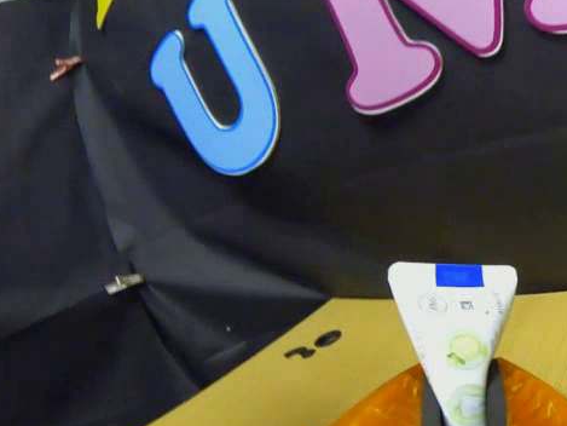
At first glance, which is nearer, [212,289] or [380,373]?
[380,373]

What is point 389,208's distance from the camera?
480 mm

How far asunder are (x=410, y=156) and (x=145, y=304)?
900mm

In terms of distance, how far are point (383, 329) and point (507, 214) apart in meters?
0.30

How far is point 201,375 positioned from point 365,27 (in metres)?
0.99

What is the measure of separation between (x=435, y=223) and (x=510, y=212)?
10.1cm

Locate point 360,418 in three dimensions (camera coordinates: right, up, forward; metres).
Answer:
(0.016, -0.069, 0.101)

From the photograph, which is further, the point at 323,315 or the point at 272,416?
the point at 323,315

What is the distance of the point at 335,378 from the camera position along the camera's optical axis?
0.50 metres

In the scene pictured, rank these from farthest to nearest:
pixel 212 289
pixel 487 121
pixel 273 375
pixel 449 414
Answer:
pixel 212 289 > pixel 273 375 > pixel 487 121 > pixel 449 414

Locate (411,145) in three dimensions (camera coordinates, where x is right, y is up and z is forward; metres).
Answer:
(0.136, 0.083, 0.396)

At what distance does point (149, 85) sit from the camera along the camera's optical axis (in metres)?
0.77

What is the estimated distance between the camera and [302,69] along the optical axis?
1.461 ft

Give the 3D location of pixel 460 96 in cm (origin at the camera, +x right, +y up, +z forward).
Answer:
(16.0, 12.7, 32.2)

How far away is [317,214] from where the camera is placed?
1.944 feet

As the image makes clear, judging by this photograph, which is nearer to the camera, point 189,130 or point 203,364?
point 189,130

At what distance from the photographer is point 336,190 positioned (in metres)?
0.53

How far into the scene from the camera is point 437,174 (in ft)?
1.29

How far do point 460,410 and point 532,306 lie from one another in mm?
386

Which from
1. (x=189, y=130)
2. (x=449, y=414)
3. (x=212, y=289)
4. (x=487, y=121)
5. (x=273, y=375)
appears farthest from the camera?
(x=212, y=289)

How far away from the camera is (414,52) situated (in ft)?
1.08

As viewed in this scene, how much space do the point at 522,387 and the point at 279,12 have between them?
48.2 centimetres

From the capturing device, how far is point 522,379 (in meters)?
0.10
